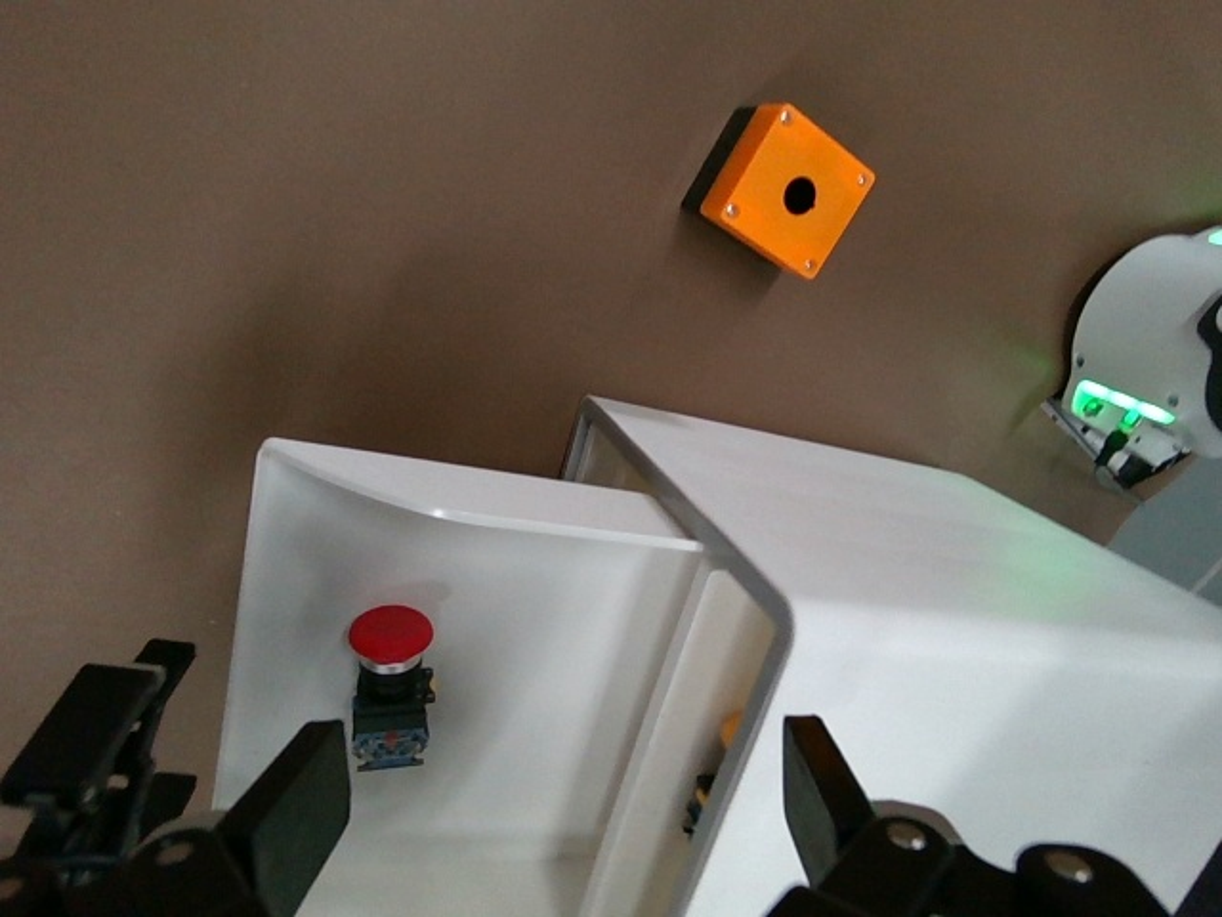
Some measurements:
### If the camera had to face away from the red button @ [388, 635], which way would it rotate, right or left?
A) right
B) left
A)

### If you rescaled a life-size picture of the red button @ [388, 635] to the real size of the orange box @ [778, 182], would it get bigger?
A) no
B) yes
B)

